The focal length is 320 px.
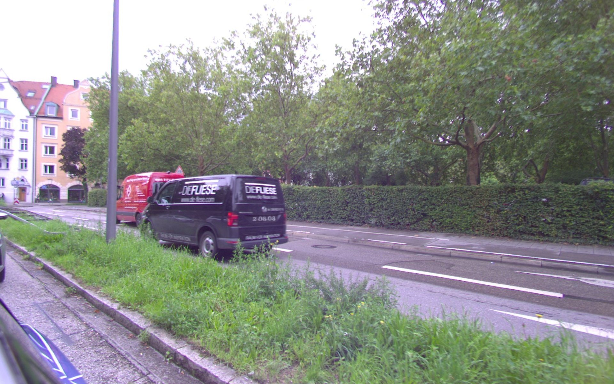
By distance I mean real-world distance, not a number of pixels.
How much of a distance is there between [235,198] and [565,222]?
1022 centimetres

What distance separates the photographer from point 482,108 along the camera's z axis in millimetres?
9659

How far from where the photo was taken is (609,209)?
30.8ft

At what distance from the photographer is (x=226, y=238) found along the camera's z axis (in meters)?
6.74

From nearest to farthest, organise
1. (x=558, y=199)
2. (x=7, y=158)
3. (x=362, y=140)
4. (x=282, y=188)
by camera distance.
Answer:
1. (x=282, y=188)
2. (x=558, y=199)
3. (x=362, y=140)
4. (x=7, y=158)

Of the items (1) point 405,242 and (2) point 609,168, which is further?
(2) point 609,168

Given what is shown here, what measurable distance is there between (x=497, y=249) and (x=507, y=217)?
8.61 feet

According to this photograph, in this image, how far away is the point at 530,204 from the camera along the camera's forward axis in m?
10.5

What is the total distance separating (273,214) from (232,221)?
0.91 meters

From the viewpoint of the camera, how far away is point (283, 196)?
6.84 m

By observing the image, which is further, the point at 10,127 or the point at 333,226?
the point at 10,127

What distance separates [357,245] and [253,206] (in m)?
5.30

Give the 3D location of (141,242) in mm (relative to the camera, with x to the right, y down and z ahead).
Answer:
(-3374, 1052, 6690)

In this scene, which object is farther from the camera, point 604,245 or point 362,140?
point 362,140

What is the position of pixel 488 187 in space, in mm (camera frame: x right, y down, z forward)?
(6590, -120, 11279)

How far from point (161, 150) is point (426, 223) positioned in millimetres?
26369

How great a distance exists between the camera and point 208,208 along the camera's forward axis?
7.30m

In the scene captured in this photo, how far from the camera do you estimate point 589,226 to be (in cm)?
965

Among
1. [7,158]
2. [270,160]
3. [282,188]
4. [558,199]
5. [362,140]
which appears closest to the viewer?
[282,188]

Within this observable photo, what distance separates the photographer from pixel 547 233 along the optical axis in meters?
10.5

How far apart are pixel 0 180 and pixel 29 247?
69.8 metres

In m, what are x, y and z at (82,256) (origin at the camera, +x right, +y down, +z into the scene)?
(-4.30, 1.24, 6.24)

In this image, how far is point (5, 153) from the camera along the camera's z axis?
2269 inches
